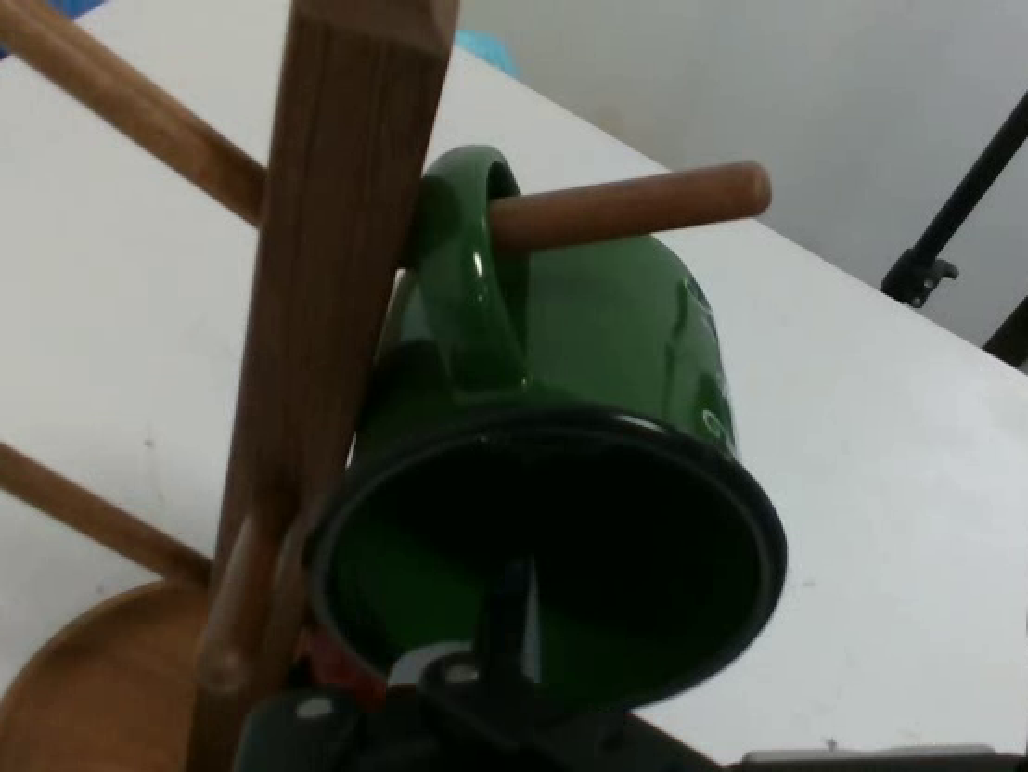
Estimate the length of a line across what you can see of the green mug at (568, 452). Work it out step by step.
Actual span ≈ 8.4 cm
Opposite edges: (370, 390), (776, 517)
Apparent span = √((776 - 370)² + (517 - 390)²) = 425 px
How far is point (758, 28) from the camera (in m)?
1.00
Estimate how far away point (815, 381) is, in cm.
61.5
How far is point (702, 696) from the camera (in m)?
0.48
